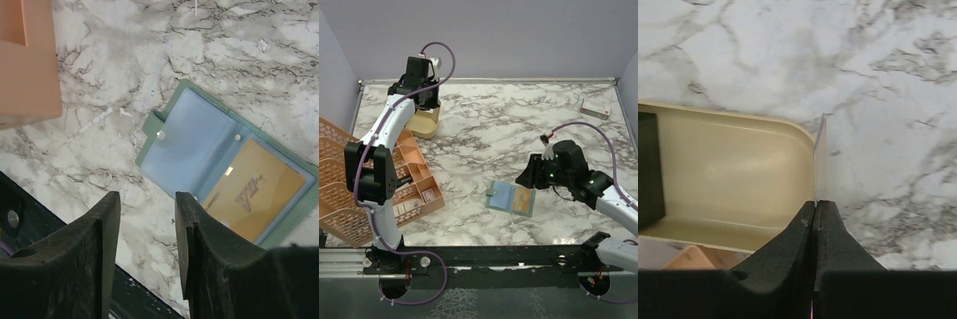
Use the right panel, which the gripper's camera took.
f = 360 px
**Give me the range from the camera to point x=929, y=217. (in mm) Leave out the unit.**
297

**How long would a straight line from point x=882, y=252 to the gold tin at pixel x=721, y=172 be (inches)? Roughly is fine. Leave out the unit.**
6

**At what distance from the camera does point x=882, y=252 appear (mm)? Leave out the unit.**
303

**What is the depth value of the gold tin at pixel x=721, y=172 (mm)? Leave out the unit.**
310

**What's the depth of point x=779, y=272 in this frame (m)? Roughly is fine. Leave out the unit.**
0.08

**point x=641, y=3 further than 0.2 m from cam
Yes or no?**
Yes.

